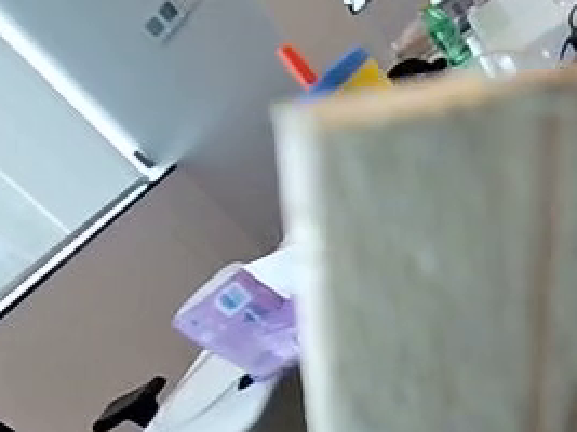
Give me the difference in range between point (x=191, y=320) and point (x=560, y=348), the first being farther. Roughly is fine. Answer in a sentence.
=> Point (x=191, y=320) is more remote from the camera than point (x=560, y=348) by 0.68 m.
Give me the difference in range between point (x=189, y=415) and point (x=541, y=361), the first being farther. Roughly is fine. Answer in a sentence.
=> Point (x=189, y=415) is more remote from the camera than point (x=541, y=361) by 0.78 m.
Give me the difference in range between point (x=262, y=424) and point (x=366, y=292), the first being farther. Roughly is fine. Answer in a sentence.
=> Point (x=262, y=424) is more remote from the camera than point (x=366, y=292) by 0.02 m.
How far is the gripped leg located at (x=491, y=340) to point (x=366, y=292)? Roughly is fine. Answer in a sentence.
=> Going straight from the gripped leg located at (x=491, y=340) to point (x=366, y=292) covers 0.01 m.
Would the gripped leg located at (x=491, y=340) be more than 0.09 m from the camera in this shot? True or false?
=> false
